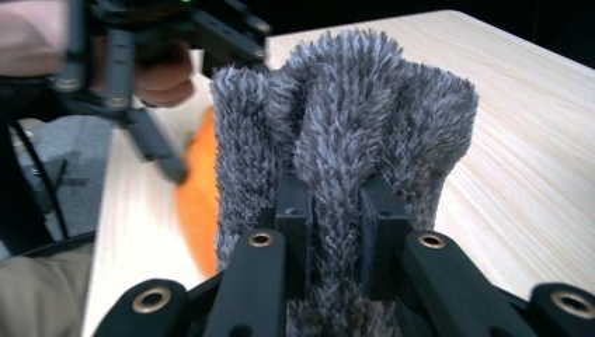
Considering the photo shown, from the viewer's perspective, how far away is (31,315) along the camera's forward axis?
27.2 cm

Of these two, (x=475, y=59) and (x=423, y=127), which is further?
(x=475, y=59)

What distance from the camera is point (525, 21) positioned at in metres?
1.278

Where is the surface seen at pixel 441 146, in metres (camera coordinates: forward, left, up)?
(0.092, -0.044, 0.007)

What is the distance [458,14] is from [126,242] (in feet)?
2.125

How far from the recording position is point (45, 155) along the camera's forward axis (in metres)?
1.344

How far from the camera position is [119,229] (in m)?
0.240

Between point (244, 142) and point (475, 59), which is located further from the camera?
point (475, 59)

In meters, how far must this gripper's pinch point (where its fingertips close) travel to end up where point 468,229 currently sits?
0.174

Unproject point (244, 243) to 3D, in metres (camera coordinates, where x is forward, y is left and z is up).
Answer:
(0.067, 0.011, -0.016)

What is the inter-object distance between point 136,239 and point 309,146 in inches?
8.05

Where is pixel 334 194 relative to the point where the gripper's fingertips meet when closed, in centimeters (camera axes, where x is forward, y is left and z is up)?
(-2.9, -0.1, 0.1)

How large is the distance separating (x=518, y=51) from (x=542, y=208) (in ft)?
1.057

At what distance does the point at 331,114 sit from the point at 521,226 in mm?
229

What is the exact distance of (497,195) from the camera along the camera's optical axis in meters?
0.254

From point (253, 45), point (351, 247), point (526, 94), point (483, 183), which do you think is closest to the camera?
point (351, 247)

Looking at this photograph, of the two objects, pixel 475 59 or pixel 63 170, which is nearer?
pixel 475 59

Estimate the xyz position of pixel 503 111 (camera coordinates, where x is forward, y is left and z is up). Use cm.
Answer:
(34.0, -23.2, 6.5)

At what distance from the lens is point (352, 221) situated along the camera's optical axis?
0.084 meters

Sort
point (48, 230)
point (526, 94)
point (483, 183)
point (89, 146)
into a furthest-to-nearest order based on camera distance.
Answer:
point (89, 146), point (48, 230), point (526, 94), point (483, 183)

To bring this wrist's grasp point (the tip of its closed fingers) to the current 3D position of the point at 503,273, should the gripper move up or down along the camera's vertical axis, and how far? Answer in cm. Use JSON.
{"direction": "down", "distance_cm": 6.2}

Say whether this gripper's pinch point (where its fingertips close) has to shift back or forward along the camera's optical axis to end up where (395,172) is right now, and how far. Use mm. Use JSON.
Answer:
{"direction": "back", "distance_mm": 19}

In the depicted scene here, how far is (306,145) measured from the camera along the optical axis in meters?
0.085

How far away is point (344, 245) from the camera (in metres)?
0.083

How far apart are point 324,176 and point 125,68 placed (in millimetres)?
131

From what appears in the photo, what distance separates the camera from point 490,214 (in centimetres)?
24.1

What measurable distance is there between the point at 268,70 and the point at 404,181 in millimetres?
132
